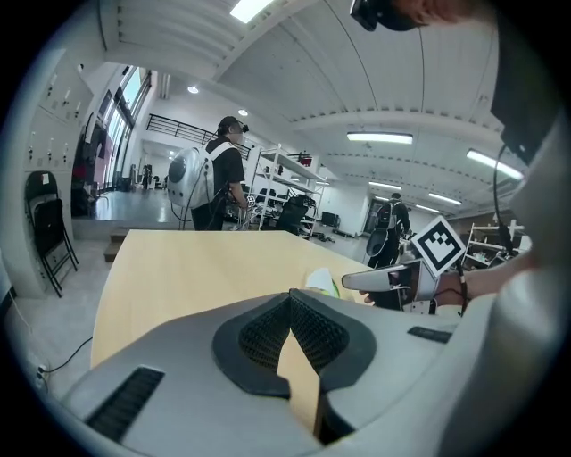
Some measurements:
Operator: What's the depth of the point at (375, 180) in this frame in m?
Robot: Approx. 4.7 meters.
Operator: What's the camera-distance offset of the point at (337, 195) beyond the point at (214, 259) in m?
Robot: Approx. 5.0 meters.
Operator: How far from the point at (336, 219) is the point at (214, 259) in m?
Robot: Approx. 5.5 meters.
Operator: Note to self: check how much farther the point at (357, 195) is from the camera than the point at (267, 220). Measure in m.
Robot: Approx. 2.4 meters.
